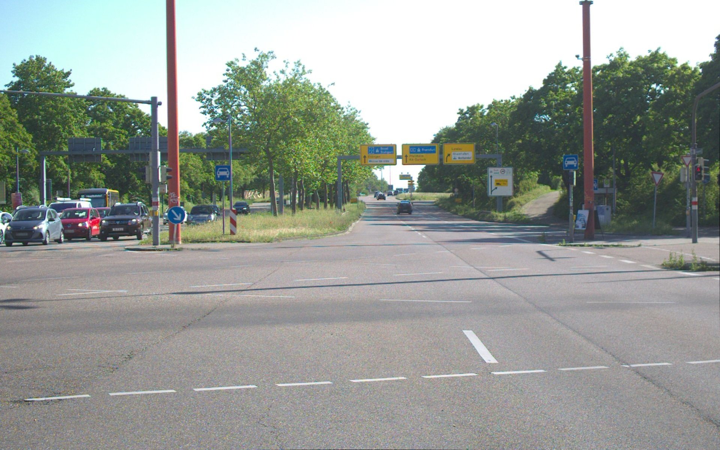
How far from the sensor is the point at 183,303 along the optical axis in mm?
19654

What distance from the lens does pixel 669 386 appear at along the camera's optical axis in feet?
36.6

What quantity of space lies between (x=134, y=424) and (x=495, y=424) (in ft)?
8.49

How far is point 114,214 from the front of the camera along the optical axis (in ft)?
183

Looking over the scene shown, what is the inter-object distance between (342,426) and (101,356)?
473 centimetres

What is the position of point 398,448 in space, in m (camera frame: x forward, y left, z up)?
(8.33, -0.27, -1.47)

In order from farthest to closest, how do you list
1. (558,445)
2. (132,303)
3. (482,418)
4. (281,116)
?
1. (281,116)
2. (132,303)
3. (482,418)
4. (558,445)

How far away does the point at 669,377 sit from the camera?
11658mm

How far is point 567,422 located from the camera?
9.28 metres

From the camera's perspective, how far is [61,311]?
18.2 metres

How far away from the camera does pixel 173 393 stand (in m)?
10.7

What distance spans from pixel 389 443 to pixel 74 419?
2.44m

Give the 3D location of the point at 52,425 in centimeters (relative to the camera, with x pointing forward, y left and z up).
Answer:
(909, 216, -144)

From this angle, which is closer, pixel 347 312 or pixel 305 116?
pixel 347 312

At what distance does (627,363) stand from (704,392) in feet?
6.41

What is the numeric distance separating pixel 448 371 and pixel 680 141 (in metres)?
65.2

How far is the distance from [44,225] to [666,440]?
44305 mm

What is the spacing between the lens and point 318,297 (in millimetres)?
20588

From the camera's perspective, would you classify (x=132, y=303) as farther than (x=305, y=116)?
No

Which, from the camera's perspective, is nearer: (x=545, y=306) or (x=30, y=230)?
(x=545, y=306)

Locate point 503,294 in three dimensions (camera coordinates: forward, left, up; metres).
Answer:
(21.56, -2.45, -1.24)

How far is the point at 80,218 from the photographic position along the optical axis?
57.2 meters

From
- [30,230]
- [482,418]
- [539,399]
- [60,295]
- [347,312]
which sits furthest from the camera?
[30,230]
